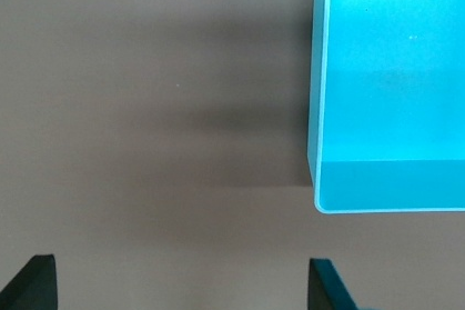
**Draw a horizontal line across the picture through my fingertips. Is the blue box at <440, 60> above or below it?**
Above.

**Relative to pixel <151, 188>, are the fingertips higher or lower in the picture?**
Lower.

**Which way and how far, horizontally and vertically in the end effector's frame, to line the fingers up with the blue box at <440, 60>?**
26.9 centimeters right, 8.1 centimeters up.

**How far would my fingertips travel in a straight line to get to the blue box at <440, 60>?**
43.2 centimeters.

